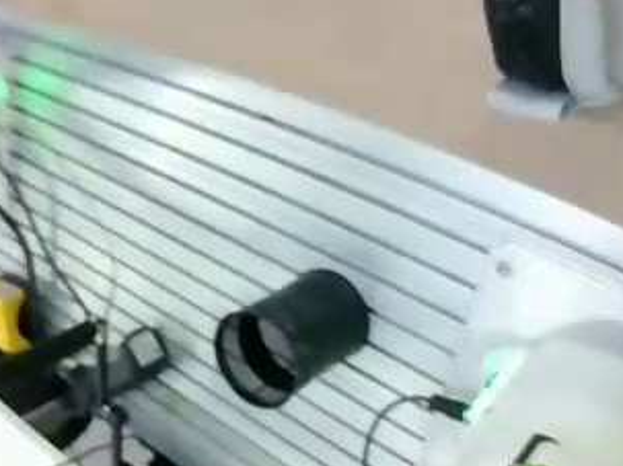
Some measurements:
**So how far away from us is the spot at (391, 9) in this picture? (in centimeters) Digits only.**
36

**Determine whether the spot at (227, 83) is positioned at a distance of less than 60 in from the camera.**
yes

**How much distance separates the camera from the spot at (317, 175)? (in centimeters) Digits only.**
60

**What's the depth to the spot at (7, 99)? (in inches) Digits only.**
32

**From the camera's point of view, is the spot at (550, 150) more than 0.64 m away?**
no

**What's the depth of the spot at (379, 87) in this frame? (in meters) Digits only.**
0.38

